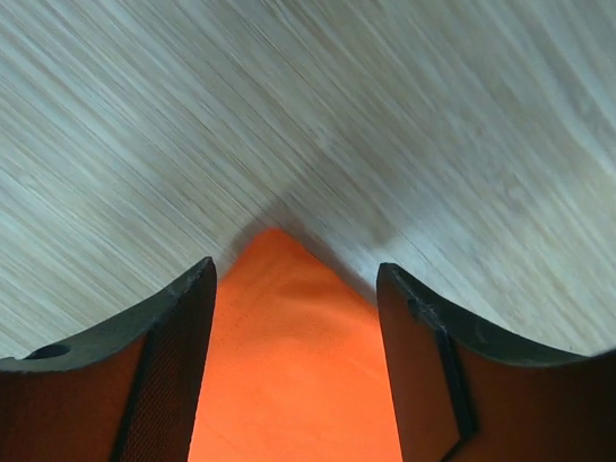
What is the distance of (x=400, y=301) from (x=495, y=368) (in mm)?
55

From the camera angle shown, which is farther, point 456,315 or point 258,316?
point 258,316

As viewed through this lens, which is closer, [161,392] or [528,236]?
[161,392]

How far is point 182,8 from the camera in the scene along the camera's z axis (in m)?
0.13

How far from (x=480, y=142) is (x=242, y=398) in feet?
0.46

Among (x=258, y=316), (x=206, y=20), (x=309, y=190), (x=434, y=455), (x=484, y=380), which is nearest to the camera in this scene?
(x=484, y=380)

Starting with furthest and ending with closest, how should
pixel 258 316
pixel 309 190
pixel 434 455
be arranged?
pixel 258 316 > pixel 309 190 > pixel 434 455

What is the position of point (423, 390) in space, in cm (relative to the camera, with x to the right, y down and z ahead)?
(2.5, 3.4, 9.7)

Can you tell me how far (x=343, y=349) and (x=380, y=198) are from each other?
0.214 ft

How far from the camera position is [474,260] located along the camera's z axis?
0.17 meters

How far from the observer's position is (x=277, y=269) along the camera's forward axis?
16.6 cm

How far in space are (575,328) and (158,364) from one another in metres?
0.16

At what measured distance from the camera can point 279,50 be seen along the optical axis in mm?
137

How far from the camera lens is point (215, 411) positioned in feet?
0.64

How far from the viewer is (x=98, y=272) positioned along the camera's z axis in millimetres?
169

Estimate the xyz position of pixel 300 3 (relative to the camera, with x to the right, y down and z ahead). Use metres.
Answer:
(-0.002, -0.069, 0.132)

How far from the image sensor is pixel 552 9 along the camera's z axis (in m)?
0.13

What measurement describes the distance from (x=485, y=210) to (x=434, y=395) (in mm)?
88

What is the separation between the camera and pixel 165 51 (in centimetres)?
13.8

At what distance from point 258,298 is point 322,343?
33 mm

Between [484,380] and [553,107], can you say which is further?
[553,107]

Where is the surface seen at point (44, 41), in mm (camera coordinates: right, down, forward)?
(-83, -60, 137)

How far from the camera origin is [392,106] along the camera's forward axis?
14.4cm
